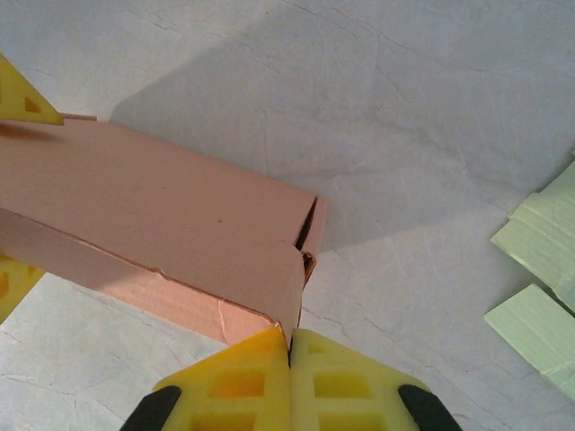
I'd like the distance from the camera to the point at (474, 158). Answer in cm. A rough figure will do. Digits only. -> 20
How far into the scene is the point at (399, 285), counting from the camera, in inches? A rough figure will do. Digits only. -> 8
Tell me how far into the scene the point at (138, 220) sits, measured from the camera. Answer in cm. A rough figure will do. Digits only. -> 11
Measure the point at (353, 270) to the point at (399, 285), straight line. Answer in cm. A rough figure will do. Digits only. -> 3
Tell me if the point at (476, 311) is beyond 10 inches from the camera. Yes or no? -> no
